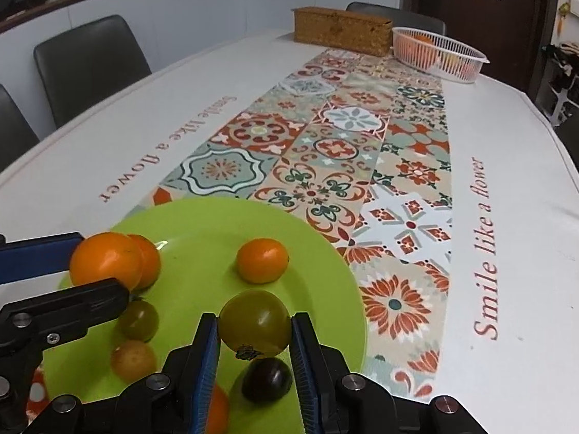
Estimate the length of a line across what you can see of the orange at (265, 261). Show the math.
True size ≈ 3.6 cm
Edge pixels: (235, 261), (288, 261)
Apparent size = 288 − 235 = 53 px
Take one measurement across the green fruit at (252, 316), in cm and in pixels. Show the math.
True size ≈ 2.6 cm
Edge pixels: (248, 290), (259, 356)
Apparent size = √((259 − 248)² + (356 − 290)²) = 67 px
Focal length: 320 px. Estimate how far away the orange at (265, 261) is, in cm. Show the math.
Depth = focal length × true size / apparent size = 320 × 3.6 / 53 = 21.7 cm
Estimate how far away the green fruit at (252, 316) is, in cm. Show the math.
Depth = focal length × true size / apparent size = 320 × 2.6 / 67 = 12.4 cm
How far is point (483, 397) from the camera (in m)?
0.15
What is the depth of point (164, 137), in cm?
39.4
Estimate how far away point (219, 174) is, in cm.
32.7
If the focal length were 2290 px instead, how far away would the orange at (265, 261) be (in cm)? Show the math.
Depth = focal length × true size / apparent size = 2290 × 3.6 / 53 = 155.5 cm
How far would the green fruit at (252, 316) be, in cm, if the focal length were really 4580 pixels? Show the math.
Depth = focal length × true size / apparent size = 4580 × 2.6 / 67 = 177.7 cm
